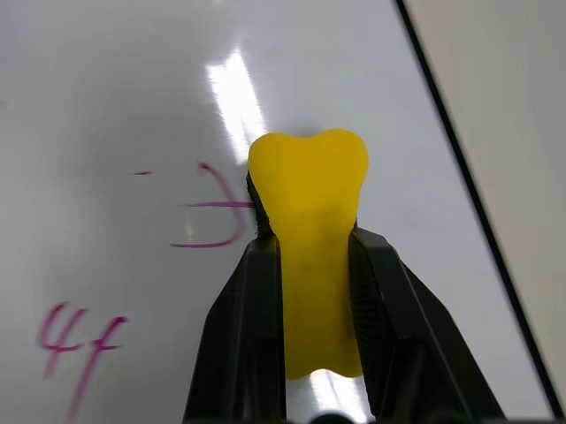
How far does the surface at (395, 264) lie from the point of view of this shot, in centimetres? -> 8 cm
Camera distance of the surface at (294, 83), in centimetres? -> 12 cm
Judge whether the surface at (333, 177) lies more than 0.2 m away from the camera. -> Nope
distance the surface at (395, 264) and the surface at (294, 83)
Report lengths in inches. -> 3 in
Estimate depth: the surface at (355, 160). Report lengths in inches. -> 4 in
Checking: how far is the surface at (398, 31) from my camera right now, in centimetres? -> 13 cm
